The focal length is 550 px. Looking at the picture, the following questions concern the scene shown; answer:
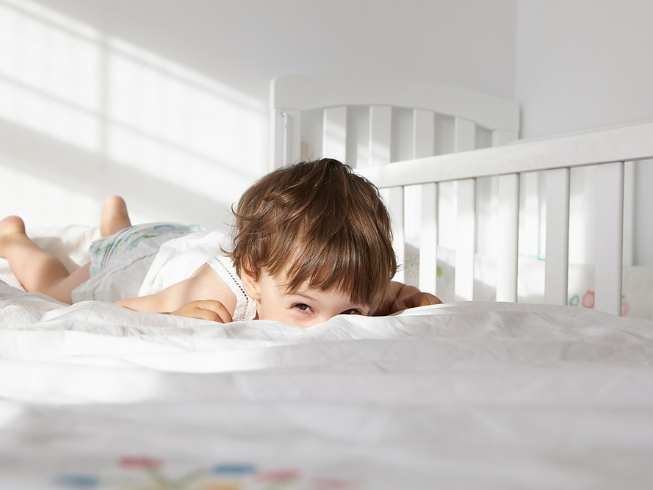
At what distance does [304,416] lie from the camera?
28cm

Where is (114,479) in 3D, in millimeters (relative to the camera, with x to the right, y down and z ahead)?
(-81, 90, 207)

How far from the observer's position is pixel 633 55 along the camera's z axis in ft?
5.39

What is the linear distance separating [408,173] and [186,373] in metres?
0.95

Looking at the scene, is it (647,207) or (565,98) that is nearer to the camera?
(647,207)

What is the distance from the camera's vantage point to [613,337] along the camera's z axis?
526 millimetres

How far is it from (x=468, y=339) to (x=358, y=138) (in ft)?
4.82

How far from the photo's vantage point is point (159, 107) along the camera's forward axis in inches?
67.1

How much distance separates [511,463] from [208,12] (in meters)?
1.76

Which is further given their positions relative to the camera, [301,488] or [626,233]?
[626,233]

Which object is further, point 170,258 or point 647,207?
point 647,207

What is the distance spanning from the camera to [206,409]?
0.91ft

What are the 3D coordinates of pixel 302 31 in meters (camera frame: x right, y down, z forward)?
(-0.08, -0.71, 1.81)

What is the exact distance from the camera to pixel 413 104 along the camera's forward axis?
72.1 inches

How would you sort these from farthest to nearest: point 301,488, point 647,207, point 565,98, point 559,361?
point 565,98 → point 647,207 → point 559,361 → point 301,488

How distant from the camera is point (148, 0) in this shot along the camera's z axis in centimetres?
167

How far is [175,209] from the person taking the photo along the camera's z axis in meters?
1.74

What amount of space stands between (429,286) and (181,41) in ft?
3.66

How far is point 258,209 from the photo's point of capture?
839mm

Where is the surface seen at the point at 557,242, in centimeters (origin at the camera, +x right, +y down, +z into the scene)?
(37, 0, 88)

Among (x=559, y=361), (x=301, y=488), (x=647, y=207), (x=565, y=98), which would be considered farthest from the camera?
(x=565, y=98)

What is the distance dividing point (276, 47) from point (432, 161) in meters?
0.90

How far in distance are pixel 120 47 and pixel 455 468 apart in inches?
68.2
